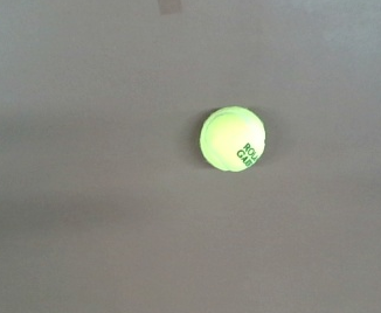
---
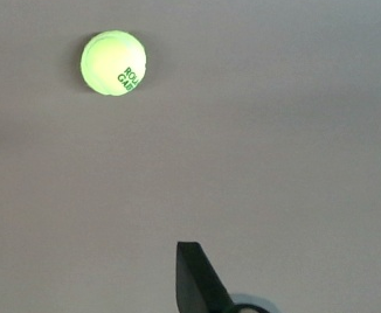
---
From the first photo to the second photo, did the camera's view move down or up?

down

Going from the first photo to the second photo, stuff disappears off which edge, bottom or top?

top

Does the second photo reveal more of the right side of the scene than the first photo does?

yes

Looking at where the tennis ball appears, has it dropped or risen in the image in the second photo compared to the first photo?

risen

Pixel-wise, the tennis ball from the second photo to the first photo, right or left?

right

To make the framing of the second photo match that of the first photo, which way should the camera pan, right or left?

left

